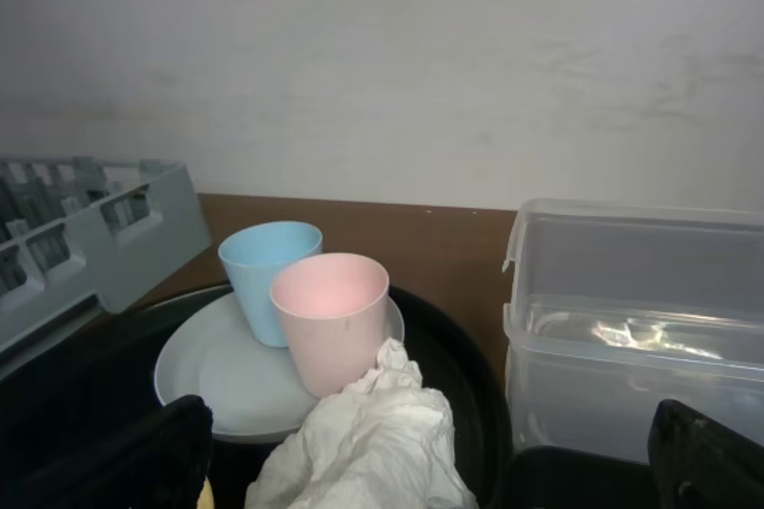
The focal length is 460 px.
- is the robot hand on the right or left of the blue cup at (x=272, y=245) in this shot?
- Right
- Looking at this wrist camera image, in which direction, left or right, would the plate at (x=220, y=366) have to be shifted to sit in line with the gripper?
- Right
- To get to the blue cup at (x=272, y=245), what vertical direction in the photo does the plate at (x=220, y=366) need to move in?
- Up
